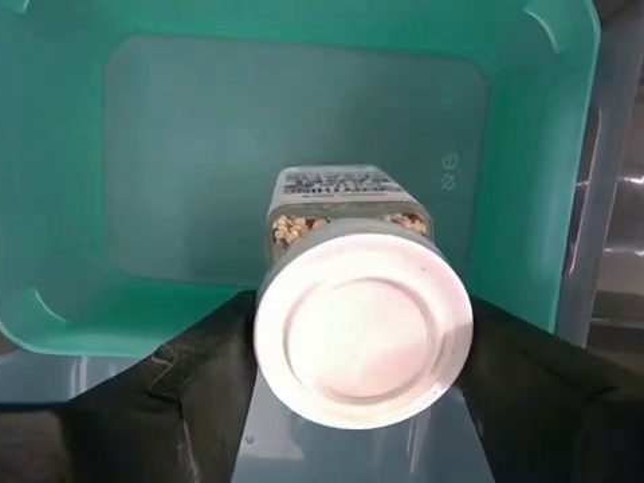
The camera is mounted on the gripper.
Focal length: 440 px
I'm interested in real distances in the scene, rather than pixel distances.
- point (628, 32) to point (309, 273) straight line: 0.198 m
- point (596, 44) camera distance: 0.130 m
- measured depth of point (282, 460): 0.222 m
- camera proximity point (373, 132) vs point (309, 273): point (309, 273)
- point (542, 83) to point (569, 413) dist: 0.131 m
